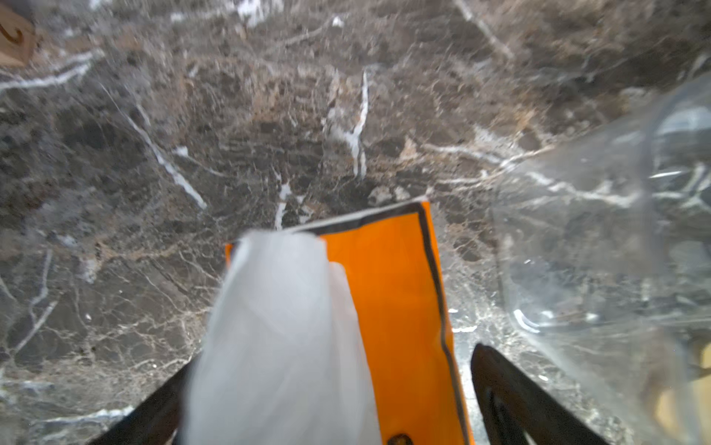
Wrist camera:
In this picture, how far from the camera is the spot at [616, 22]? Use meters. 0.179 m
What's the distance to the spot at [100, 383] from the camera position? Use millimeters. 170 mm
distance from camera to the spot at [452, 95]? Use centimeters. 17.8 cm
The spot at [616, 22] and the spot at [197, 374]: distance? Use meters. 0.314 m
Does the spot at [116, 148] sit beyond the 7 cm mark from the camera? yes
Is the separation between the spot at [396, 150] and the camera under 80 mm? no
